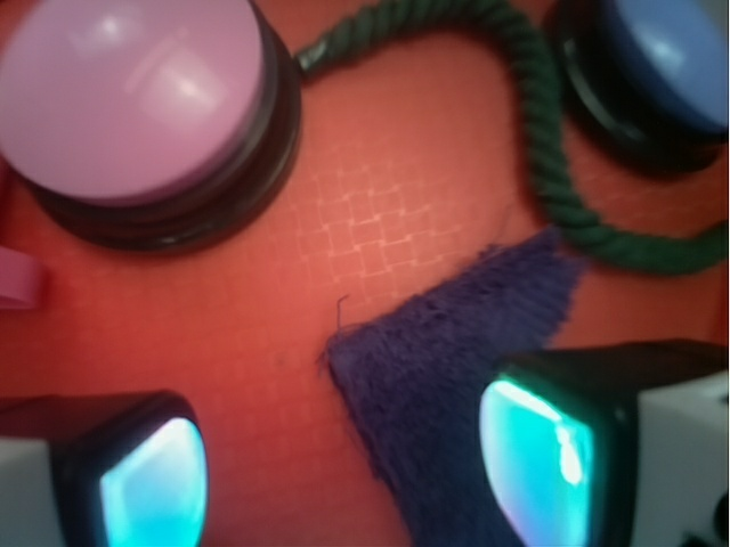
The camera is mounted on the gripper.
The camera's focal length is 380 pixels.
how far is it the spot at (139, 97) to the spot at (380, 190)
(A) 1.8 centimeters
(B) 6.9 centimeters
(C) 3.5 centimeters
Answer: B
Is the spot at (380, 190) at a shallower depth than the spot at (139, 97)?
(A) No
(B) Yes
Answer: A
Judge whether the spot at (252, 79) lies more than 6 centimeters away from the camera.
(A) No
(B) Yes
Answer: B
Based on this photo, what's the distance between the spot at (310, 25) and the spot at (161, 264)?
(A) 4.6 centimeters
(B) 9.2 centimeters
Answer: B
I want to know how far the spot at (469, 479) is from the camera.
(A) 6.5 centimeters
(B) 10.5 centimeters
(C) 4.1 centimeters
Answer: B
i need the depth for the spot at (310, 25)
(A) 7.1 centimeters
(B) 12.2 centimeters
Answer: B
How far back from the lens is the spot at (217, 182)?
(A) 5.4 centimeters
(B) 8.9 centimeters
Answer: B
